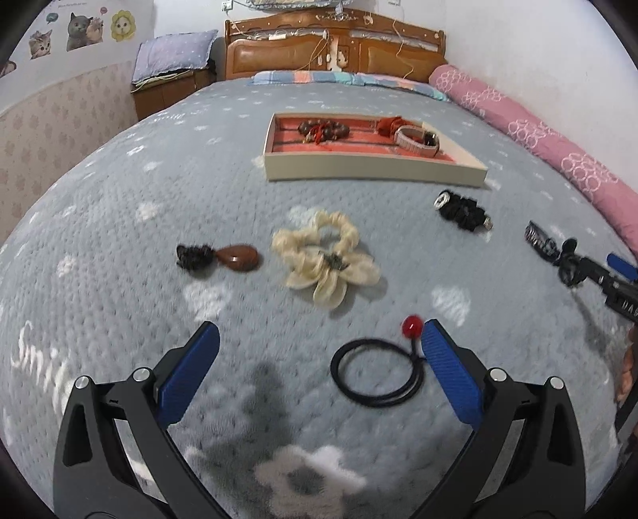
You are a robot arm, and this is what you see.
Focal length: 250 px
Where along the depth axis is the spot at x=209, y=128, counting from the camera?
18.5 inches

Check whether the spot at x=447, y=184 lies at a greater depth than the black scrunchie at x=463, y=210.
yes

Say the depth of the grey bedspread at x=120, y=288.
6.2 inches

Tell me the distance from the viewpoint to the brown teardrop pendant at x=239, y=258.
7.3 inches

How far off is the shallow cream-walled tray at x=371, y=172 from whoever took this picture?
11.5 inches

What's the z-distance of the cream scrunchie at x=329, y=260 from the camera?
6.8 inches

